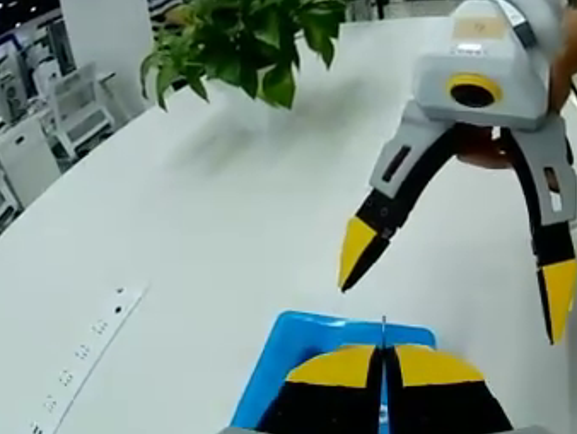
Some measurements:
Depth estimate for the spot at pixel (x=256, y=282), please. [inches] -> 15.4in
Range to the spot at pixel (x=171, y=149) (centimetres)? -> 75.9cm
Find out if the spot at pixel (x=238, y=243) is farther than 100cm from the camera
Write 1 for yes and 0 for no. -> 0
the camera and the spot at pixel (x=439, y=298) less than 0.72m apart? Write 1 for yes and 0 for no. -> 1
